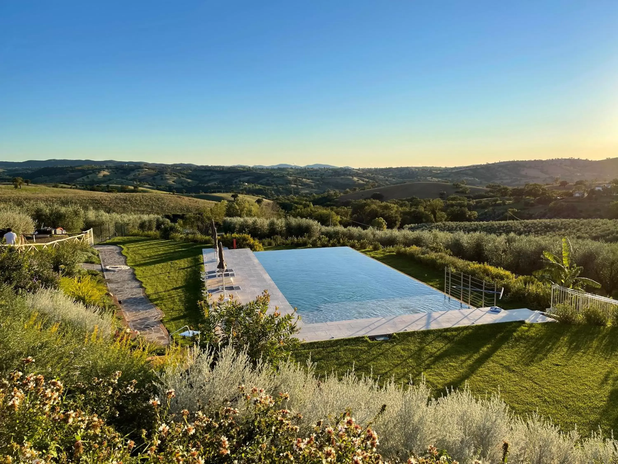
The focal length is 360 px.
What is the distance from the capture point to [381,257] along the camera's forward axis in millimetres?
15477

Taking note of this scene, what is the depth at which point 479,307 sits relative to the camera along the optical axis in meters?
8.78

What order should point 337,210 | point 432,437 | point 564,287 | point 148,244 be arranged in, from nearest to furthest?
point 432,437 → point 564,287 → point 148,244 → point 337,210

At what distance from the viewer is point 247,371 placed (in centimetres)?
315

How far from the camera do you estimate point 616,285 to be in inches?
423

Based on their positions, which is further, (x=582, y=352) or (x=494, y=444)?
(x=582, y=352)

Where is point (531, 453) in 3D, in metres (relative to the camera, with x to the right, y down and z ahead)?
(1.78, 1.77, 2.89)

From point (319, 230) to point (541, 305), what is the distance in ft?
41.6

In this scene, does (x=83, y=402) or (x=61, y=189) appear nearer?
(x=83, y=402)

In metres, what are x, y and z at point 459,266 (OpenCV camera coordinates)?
(5.11, 1.18, 12.29)

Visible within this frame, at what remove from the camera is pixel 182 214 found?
3070cm

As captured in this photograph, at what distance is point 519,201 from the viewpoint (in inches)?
1689

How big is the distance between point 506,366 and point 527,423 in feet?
5.82

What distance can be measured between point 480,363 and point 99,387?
217 inches

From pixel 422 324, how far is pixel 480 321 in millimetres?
1261

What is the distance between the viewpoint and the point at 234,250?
1636cm

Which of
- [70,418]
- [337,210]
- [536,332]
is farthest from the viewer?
[337,210]

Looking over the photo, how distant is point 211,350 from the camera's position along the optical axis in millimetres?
4328

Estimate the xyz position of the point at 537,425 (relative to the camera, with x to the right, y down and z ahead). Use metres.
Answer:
(1.93, 1.63, 3.05)

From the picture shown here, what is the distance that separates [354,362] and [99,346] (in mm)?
3621

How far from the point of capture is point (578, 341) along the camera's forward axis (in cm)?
673

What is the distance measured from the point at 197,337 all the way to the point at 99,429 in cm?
226

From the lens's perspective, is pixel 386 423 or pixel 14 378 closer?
pixel 14 378
